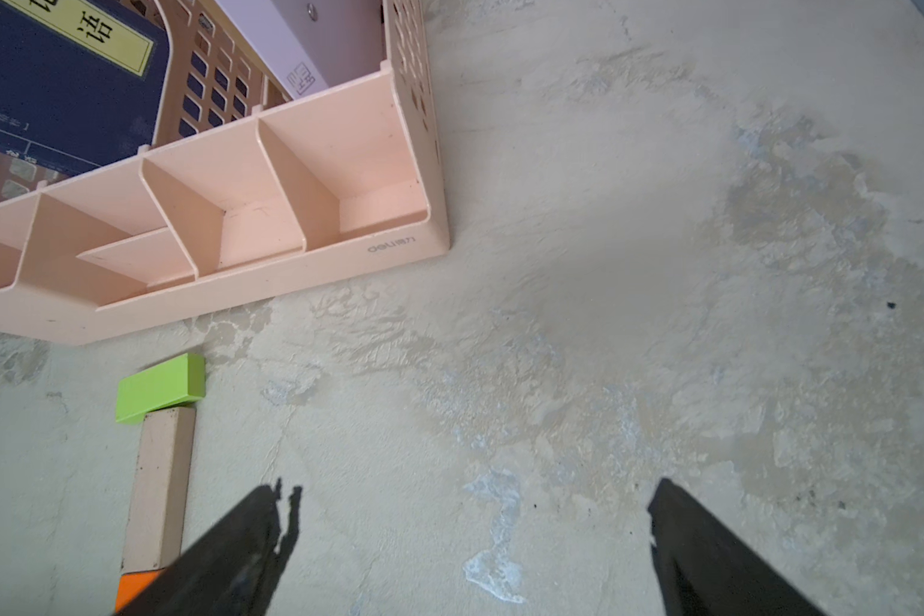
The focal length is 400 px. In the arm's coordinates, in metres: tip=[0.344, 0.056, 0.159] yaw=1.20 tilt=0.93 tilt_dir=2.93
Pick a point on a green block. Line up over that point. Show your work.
Green block: pixel (169, 385)
Going straight down, the gripper lands at: (522, 507)
Error right in the image ~ -0.241 m
Error up in the image ~ 0.069 m
Image right, in the arm's axes = (cos(yaw), sin(yaw)) = (cos(1.20), sin(1.20)) = (0.362, 0.932)
Image up, in the arm's axes = (-sin(yaw), cos(yaw)) = (-0.932, 0.362)
Move = error right * image right + error up * image up = -0.241 * (0.362, 0.932) + 0.069 * (-0.932, 0.362) = (-0.152, -0.200) m
Target = tip + move = (0.344, 0.056) + (-0.152, -0.200) = (0.192, -0.144) m
Distance to move = sqrt((-0.152)**2 + (-0.200)**2) = 0.251 m
Already lined up (within 0.02 m)? 0.251 >= 0.02, so no
